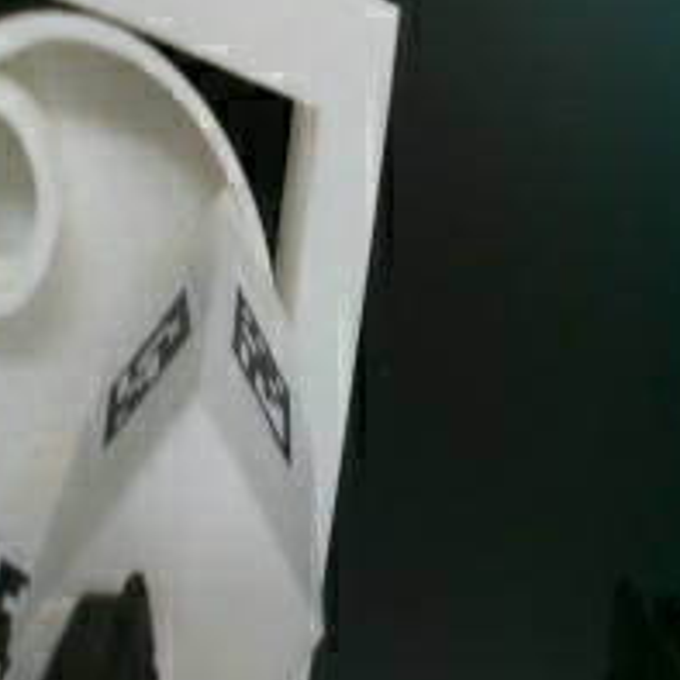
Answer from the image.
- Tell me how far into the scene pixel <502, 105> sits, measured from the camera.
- About 19.8 cm from the camera.
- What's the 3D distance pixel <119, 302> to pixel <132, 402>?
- About 7.4 cm apart.
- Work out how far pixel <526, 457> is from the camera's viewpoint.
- 22.6 cm or so.
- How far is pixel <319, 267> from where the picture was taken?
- Depth: 15.3 cm.
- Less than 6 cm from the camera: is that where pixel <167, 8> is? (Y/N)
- N
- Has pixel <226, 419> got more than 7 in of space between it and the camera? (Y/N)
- N
